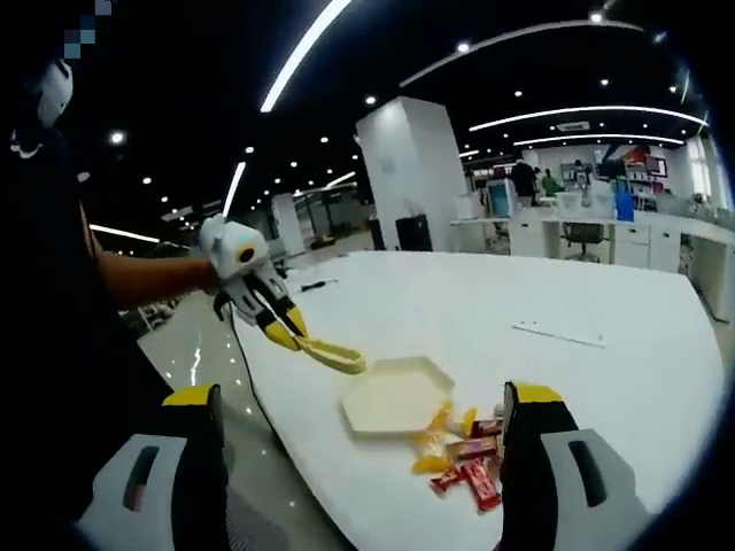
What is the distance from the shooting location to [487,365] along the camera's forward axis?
444mm

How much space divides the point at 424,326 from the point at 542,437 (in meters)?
0.641

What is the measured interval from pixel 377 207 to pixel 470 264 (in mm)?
2788

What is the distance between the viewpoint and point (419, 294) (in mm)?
911

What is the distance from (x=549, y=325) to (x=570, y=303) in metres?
0.153

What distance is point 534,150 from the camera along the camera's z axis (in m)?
4.786

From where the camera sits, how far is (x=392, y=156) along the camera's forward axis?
9.991 ft

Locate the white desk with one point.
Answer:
(597, 299)

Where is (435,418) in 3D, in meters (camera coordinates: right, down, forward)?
(0.121, 0.228, 0.341)

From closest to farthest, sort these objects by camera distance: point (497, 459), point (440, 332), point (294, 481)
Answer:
point (497, 459) → point (294, 481) → point (440, 332)

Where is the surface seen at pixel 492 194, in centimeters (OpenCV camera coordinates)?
(140.9, -93.5, 225.8)

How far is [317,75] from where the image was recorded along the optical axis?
6.703 ft

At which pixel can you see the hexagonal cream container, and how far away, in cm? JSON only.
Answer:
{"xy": [397, 396], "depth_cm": 43.2}

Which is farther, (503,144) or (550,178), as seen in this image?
(503,144)

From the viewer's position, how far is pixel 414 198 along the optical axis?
3.021 metres

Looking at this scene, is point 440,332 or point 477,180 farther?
point 477,180

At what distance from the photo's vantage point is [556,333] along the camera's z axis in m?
0.443

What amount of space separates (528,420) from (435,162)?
11.216 feet

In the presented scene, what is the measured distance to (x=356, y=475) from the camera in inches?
11.06
